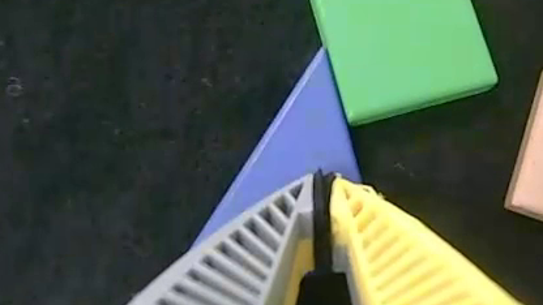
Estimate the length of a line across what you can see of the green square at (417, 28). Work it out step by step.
Actual size ≈ 3.5 cm
Opposite edges: (328, 53), (474, 13)
Size in pixels = √((474 − 328)² + (53 − 13)²) = 151 px
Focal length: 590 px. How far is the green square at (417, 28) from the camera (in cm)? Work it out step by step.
Depth = focal length × actual size ÷ size in pixels = 590 × 3.5 ÷ 151 = 13.7 cm
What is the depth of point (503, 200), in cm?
13.3
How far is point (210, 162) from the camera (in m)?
0.133
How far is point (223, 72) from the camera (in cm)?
14.0
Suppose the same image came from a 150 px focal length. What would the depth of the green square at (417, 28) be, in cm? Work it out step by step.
Depth = focal length × actual size ÷ size in pixels = 150 × 3.5 ÷ 151 = 3.5 cm
